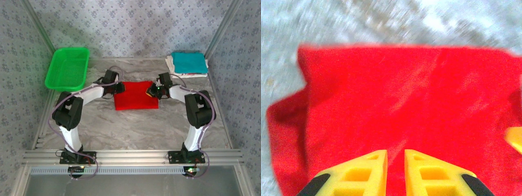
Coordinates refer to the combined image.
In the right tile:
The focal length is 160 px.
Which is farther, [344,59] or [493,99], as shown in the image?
[493,99]

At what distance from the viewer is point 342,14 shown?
153 mm

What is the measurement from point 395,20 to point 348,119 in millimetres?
120

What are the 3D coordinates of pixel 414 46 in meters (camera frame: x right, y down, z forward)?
(0.025, -0.060, 0.187)

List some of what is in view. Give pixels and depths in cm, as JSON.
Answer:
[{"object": "red t-shirt", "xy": [404, 94], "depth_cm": 16.2}]

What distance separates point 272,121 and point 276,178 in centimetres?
4.3

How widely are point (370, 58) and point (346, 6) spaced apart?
58mm

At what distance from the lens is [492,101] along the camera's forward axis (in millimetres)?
210

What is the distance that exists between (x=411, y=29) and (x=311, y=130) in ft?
0.489

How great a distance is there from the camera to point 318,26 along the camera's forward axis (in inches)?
5.62

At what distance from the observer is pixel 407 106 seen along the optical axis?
16.4 cm

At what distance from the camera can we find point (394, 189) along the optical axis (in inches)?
5.94

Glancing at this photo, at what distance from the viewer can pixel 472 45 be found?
0.232 metres

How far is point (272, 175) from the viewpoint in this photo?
0.395 ft

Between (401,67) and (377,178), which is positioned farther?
(401,67)

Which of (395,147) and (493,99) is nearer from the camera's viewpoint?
(395,147)

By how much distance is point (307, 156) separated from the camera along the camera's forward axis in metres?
0.126

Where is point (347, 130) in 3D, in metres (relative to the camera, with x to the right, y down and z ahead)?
(-0.040, 0.028, 0.138)
